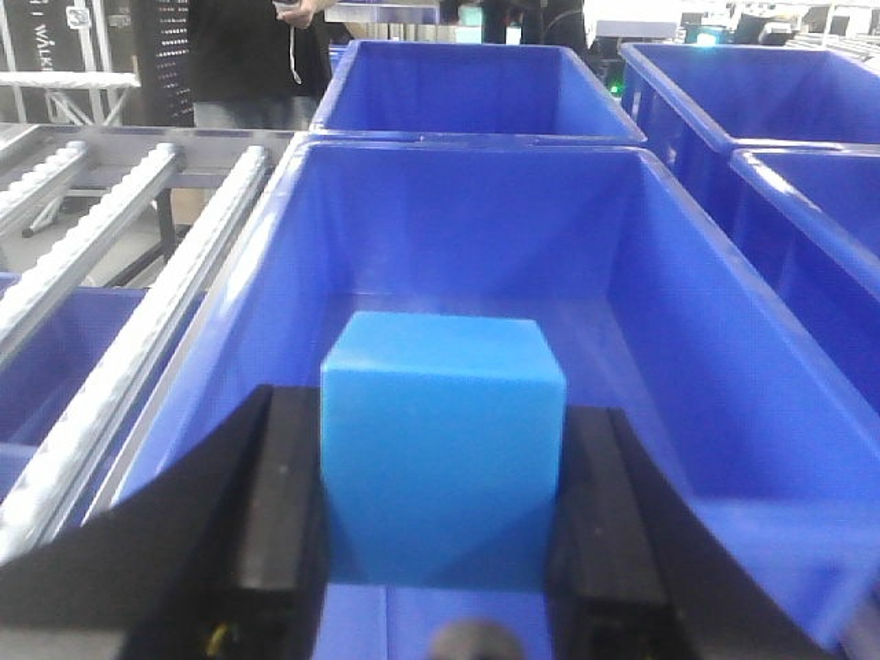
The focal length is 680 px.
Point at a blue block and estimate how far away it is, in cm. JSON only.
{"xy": [444, 447], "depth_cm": 9.6}
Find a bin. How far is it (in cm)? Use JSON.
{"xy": [468, 233], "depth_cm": 69.1}
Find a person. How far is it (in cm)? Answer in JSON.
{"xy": [256, 62], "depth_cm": 176.8}
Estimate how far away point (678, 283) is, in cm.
54.7
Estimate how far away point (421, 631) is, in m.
0.371
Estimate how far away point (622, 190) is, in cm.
66.8
